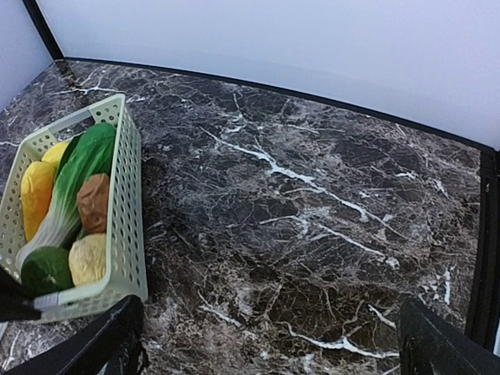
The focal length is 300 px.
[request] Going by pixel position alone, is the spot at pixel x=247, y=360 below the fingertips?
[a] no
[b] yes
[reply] b
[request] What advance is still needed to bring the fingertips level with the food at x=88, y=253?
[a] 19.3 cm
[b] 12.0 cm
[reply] b
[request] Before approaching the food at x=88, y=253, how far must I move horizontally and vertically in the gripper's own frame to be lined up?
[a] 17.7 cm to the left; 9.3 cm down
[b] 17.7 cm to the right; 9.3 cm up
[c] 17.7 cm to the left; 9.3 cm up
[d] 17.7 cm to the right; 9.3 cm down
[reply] a
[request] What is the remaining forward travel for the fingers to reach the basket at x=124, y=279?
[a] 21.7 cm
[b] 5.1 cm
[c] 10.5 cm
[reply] c
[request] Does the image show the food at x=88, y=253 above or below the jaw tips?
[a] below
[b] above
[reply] b
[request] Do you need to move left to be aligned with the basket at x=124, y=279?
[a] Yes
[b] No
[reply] a
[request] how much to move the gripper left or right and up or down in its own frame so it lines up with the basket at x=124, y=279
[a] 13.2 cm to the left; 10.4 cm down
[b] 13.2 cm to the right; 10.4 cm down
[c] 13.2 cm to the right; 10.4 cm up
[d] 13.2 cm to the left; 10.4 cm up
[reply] a
